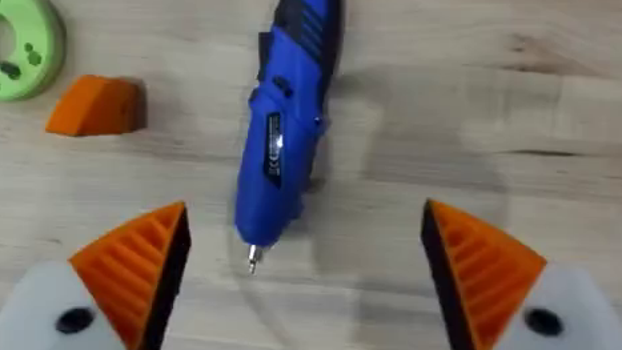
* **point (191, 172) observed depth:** 37.8 cm
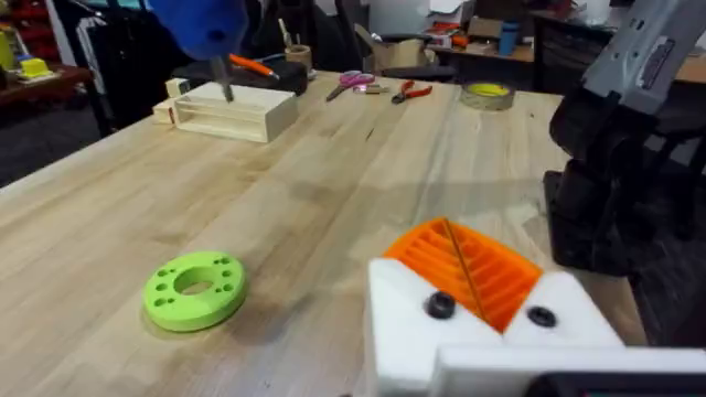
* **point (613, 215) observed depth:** 40.3 cm
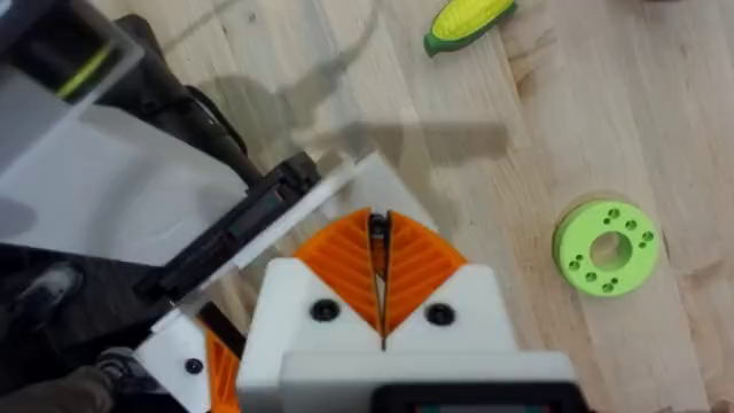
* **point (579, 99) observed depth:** 37.5 cm
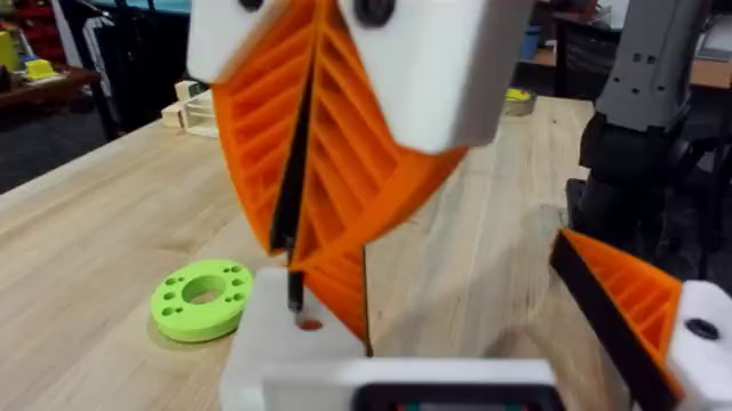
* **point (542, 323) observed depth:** 36.7 cm
